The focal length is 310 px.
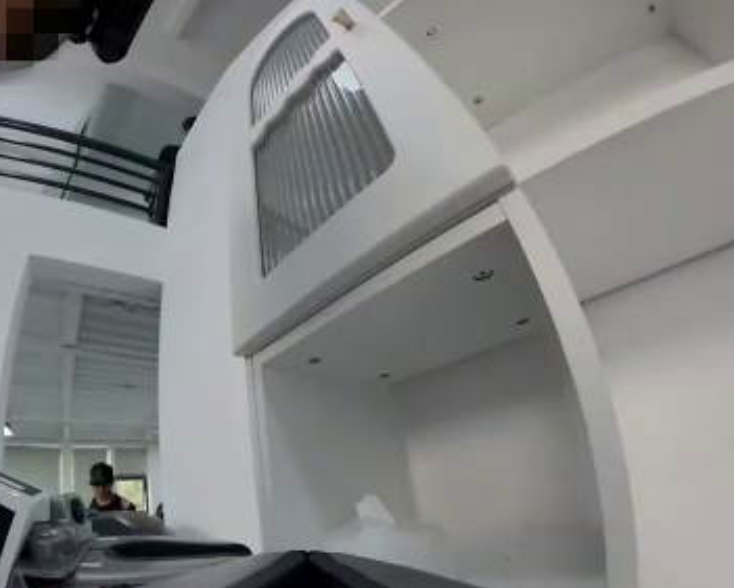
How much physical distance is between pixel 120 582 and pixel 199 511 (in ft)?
3.492

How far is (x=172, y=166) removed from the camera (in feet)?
8.026

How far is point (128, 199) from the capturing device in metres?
2.080

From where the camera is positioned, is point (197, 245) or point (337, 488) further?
point (197, 245)

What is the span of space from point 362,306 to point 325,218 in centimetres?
9.0

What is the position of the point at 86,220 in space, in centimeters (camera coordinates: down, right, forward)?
(-55.2, -161.3, 150.3)

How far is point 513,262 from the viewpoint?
23.1 centimetres

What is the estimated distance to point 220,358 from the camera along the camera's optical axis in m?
0.933

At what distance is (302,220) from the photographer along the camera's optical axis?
31.1cm

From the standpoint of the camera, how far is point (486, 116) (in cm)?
49.9

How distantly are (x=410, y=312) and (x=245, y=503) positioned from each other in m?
0.724

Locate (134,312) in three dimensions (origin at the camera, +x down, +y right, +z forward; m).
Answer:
(0.051, -1.699, 1.986)

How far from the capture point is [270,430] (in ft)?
0.912

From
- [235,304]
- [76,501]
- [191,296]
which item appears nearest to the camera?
[76,501]

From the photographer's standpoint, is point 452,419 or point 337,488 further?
point 452,419

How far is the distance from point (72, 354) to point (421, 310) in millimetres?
3135

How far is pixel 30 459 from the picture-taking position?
2.664 m

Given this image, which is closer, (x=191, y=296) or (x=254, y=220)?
(x=254, y=220)

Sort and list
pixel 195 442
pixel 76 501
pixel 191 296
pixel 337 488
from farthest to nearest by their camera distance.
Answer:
pixel 191 296 → pixel 195 442 → pixel 337 488 → pixel 76 501

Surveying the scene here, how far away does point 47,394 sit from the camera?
90.33 inches

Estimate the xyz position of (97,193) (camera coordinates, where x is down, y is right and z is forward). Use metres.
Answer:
(-0.874, -1.901, 1.881)

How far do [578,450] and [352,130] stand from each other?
40.5 cm

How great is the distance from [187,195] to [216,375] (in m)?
1.377
